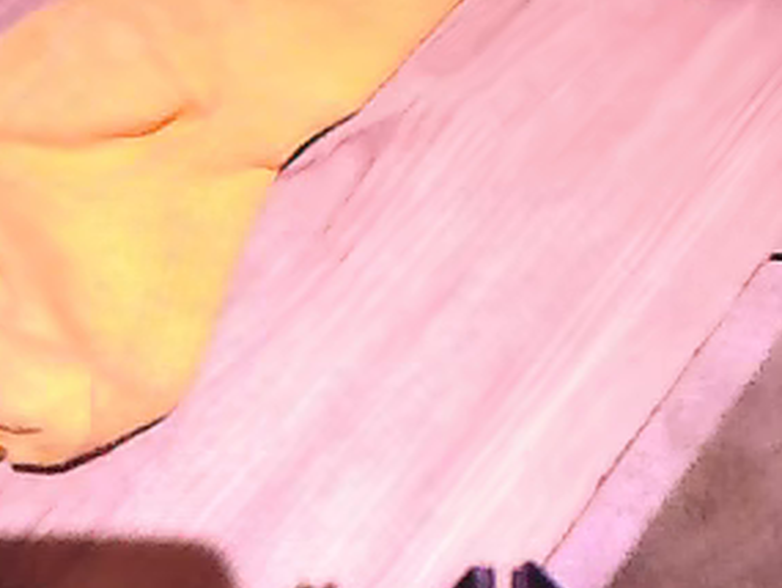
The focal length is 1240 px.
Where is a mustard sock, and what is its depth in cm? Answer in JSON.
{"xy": [31, 325], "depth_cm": 25.2}
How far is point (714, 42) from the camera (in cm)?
34.2
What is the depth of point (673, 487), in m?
1.113
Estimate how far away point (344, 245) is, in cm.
29.4
